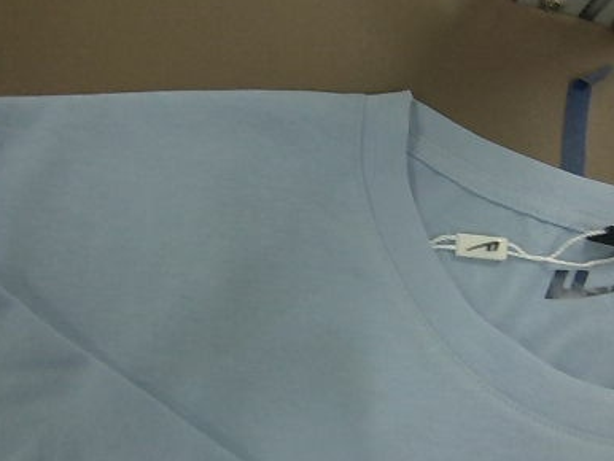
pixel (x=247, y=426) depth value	21.9 cm.
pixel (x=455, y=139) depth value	27.5 cm.
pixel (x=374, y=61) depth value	28.0 cm.
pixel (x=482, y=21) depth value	29.8 cm.
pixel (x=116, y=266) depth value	22.9 cm.
